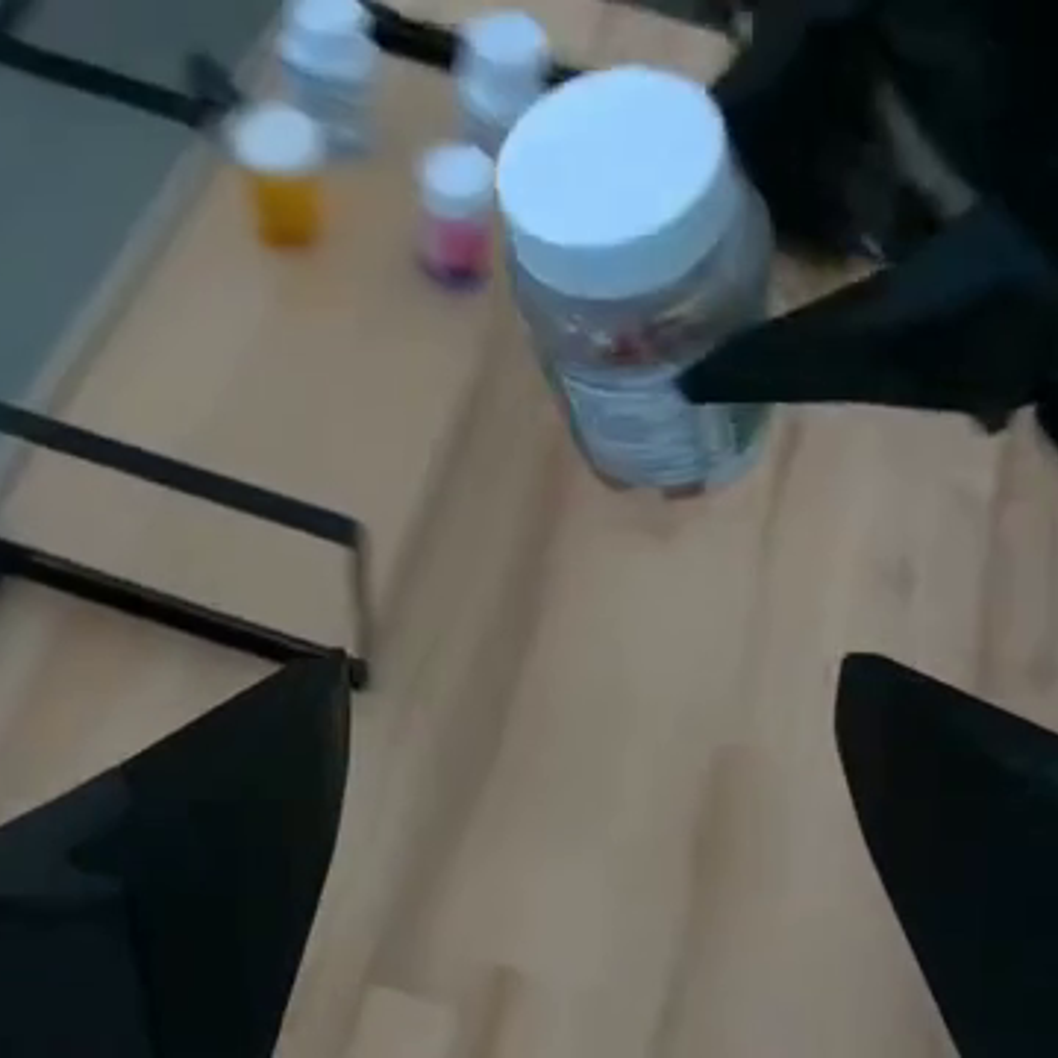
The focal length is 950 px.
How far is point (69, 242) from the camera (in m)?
1.64
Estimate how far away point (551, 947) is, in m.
0.45
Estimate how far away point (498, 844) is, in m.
0.47
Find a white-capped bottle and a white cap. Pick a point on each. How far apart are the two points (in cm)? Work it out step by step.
White-capped bottle: pixel (324, 48), depth ~ 53.2 cm
White cap: pixel (618, 189), depth ~ 20.3 cm
Offset in the image plane ~ 24.0 cm
Depth offset = 53.2 - 20.3 = 32.9 cm
Distance = sqrt(offset in the image plane**2 + depth offset**2) = sqrt(24.0**2 + 32.9**2) = 40.7 cm
